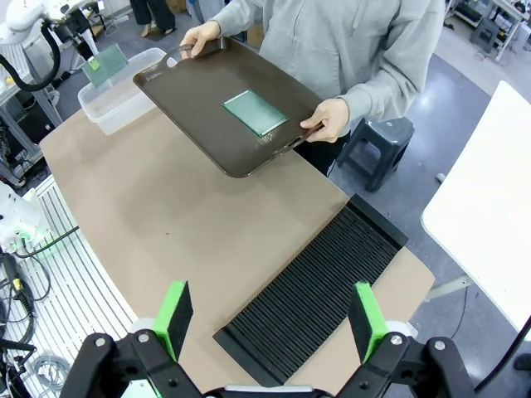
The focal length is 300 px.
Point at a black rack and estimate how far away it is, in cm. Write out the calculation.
Position in the image: (311, 285)
Endpoints: (287, 265), (342, 320)
Apparent size = sqrt((342 - 287)**2 + (320 - 265)**2) = 78 px
Physical size ~ 17.8 cm
Distance from the camera = focal length * physical size / apparent size = 300 * 17.8 / 78 = 68.5 cm
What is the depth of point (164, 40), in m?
2.392
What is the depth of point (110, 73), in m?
0.693
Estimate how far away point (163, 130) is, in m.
0.850
